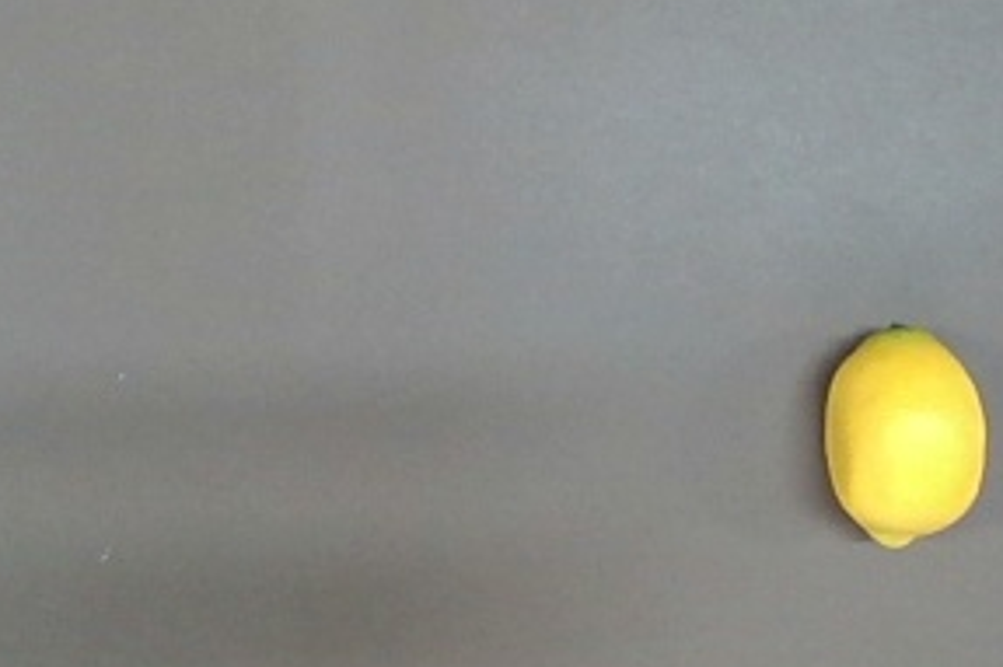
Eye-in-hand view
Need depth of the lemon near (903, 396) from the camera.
21.4 in

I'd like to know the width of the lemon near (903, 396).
2.5 in

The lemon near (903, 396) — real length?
3.6 in

